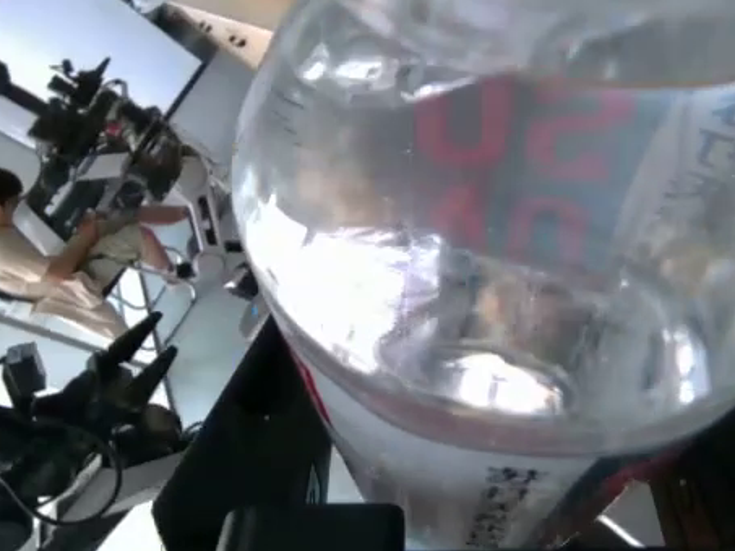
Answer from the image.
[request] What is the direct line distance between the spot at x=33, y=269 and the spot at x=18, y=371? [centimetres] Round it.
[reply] About 265 cm.
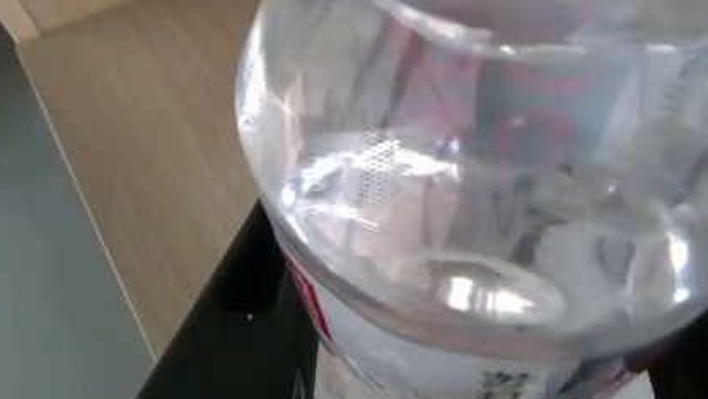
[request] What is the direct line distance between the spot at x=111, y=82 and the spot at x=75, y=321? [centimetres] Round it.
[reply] About 87 cm.
